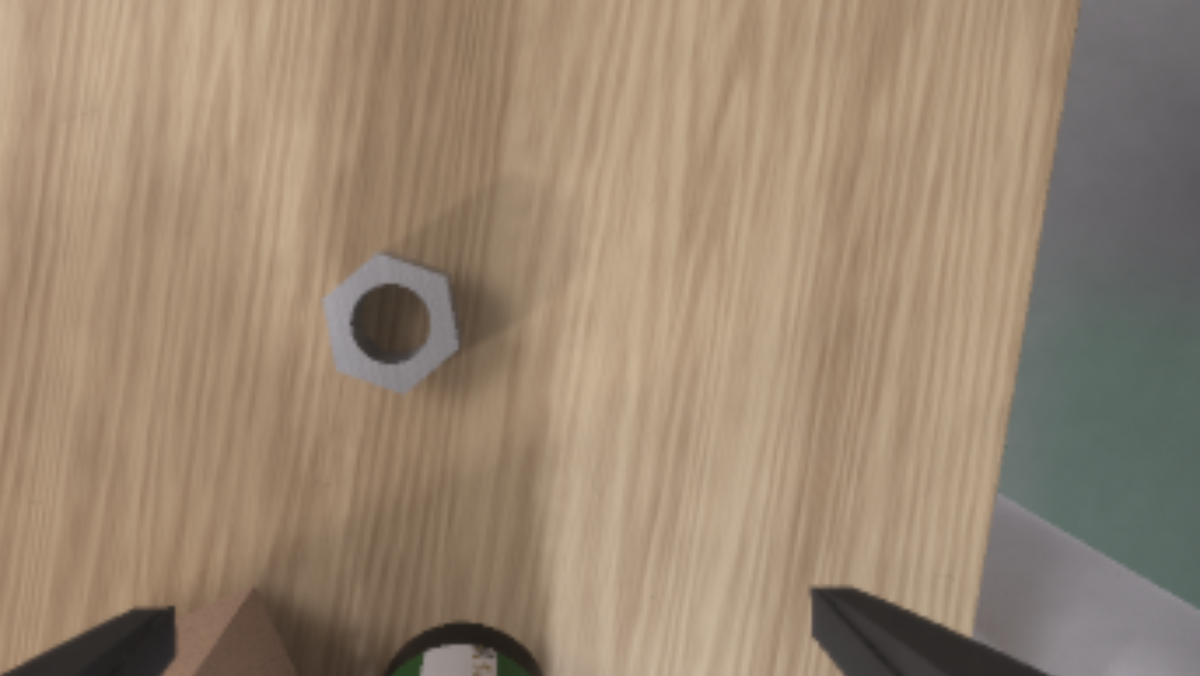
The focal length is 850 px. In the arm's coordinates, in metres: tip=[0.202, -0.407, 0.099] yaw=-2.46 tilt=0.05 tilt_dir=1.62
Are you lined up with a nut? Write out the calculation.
Nut: at (365, 348)
Spot straight below the gripper: (502, 406)
Offset right in the image ≈ -0.042 m
Offset up in the image ≈ 0.023 m
Image right, in the arm's axes = (cos(yaw), sin(yaw)) = (cos(-2.46), sin(-2.46)) = (-0.777, -0.630)
Image up, in the arm's axes = (-sin(yaw), cos(yaw)) = (0.630, -0.777)
Move = offset right * image right + offset up * image up = -0.042 * (-0.777, -0.630) + 0.023 * (0.630, -0.777) = (0.047, 0.009) m
Target = tip + move = (0.202, -0.407) + (0.047, 0.009) = (0.249, -0.398) m
Length of the move = sqrt(0.047^2 + 0.009^2) = 0.048 m
Lined up (within 0.02 m)? 0.048 >= 0.02, so no
